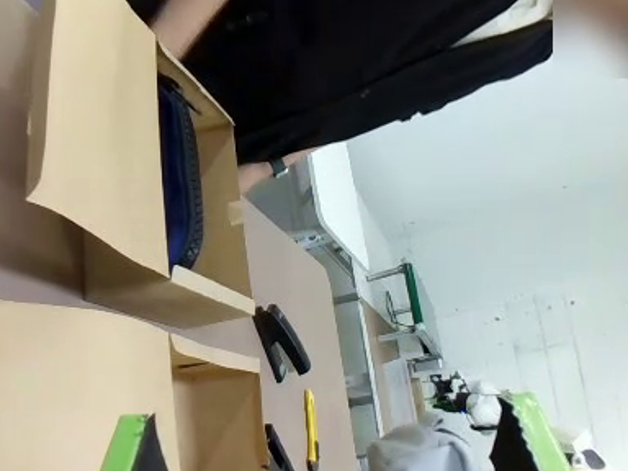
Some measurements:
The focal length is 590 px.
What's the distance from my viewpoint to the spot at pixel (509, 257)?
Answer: Estimated at 3757 millimetres.
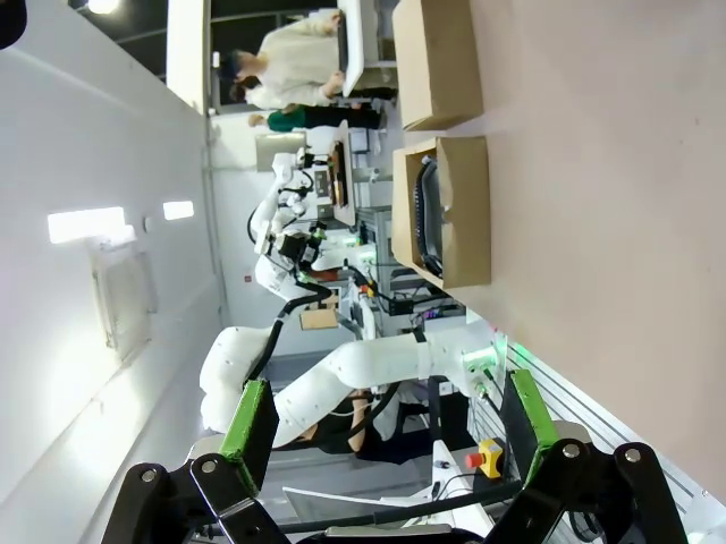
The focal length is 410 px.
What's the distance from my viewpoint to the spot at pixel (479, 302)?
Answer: Estimated at 728 millimetres.
